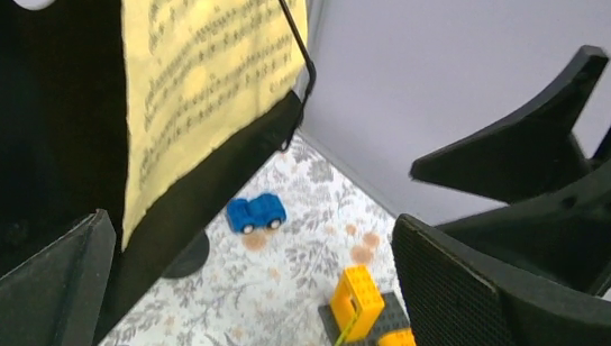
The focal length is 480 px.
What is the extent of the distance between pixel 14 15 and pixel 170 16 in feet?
0.216

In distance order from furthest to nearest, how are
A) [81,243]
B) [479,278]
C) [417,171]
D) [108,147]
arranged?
1. [417,171]
2. [108,147]
3. [81,243]
4. [479,278]

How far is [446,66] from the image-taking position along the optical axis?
30.85 inches

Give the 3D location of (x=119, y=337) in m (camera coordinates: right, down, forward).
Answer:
(-0.258, 0.228, 0.650)

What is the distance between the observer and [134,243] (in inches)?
9.91

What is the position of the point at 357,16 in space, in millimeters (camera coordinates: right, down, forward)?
(91, -278, 861)

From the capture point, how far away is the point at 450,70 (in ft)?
2.559

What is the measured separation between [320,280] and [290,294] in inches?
2.32

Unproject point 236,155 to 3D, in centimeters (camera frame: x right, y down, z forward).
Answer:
(-4.6, -1.2, 31.8)

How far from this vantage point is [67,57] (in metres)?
0.170

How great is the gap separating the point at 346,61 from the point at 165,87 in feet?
2.421

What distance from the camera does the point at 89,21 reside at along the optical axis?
6.76 inches

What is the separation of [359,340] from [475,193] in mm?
453

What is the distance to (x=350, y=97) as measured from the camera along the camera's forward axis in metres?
0.953

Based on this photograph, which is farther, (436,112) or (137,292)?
(436,112)

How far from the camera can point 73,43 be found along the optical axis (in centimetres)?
17.0

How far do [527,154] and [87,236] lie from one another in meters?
0.259

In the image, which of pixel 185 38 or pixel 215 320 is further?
pixel 215 320

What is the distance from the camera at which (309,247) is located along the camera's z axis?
823 millimetres

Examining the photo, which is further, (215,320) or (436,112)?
(436,112)

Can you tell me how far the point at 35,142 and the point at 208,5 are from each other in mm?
109

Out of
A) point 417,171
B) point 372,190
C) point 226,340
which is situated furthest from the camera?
point 372,190

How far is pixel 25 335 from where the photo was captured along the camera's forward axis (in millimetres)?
90
